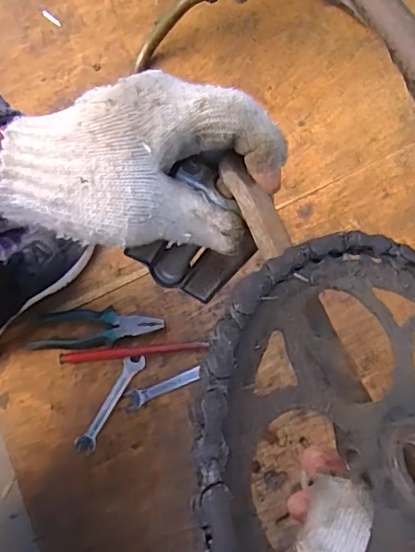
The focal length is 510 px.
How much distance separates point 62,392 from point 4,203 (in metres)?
0.569

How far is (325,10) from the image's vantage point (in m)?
0.811

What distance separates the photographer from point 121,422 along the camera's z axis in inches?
30.43

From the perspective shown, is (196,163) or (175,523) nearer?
(196,163)

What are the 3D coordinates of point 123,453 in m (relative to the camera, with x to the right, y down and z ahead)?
(-0.111, 0.235, 0.770)

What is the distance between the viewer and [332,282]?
0.731 ft

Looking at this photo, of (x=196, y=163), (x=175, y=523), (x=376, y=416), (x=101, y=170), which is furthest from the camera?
(x=175, y=523)

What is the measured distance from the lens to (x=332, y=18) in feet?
2.663

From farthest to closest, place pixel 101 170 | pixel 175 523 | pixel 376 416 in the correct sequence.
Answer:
pixel 175 523 > pixel 101 170 > pixel 376 416

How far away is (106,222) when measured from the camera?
24.9 centimetres

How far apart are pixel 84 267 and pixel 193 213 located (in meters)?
0.570

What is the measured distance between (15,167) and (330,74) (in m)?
0.693

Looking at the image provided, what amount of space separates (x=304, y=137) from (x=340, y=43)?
18.3 centimetres

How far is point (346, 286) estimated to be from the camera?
0.227 metres

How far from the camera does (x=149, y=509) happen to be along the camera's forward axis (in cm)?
75.3

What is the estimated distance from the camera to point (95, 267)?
2.629 feet

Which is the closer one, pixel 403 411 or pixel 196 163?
pixel 403 411

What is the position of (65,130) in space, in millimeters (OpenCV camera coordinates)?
(-68, -71, 245)

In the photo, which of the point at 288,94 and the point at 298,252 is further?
the point at 288,94

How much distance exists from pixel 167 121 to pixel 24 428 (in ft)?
2.179

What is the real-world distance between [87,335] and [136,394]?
110mm

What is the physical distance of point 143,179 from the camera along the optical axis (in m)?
0.244

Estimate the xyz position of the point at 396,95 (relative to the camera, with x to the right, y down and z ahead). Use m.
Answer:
(0.315, -0.302, 0.793)
